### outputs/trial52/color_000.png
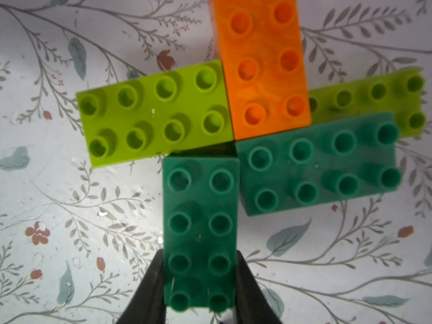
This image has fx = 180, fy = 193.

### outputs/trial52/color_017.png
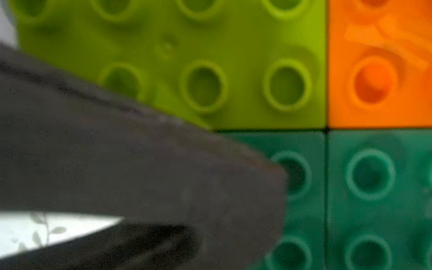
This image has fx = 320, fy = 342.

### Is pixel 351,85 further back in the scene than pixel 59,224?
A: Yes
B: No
B: No

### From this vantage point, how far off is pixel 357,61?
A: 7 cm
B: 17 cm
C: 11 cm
A: 7 cm

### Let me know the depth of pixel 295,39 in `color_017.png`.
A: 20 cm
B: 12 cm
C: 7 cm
C: 7 cm

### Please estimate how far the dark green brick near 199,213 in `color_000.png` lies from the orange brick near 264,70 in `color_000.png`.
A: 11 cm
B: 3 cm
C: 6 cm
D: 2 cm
C: 6 cm

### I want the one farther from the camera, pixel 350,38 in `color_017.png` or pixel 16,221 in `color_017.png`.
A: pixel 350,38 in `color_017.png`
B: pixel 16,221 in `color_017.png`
B: pixel 16,221 in `color_017.png`

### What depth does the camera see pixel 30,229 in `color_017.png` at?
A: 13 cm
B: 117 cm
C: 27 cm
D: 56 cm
A: 13 cm

